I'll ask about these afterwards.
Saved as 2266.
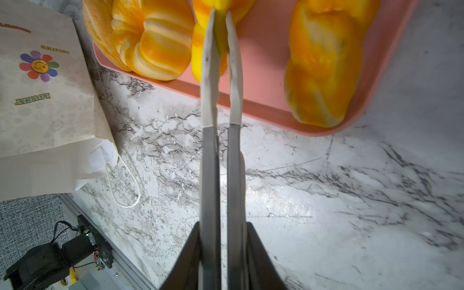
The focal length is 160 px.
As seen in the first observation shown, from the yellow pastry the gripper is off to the right.
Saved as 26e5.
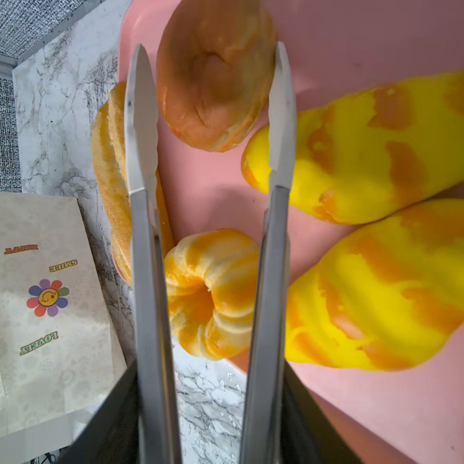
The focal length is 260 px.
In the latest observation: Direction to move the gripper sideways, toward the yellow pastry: right.
